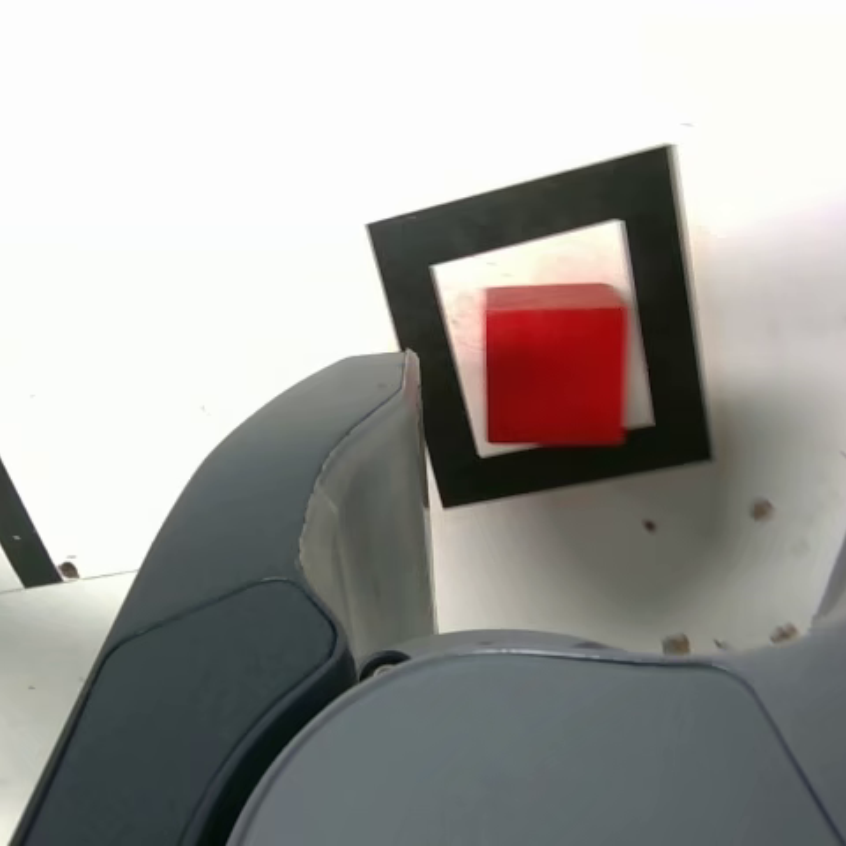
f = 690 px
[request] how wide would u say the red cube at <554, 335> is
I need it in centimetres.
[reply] Around 3.9 centimeters, I'd say.
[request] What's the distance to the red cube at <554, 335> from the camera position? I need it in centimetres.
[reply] It's 19.3 centimeters away.
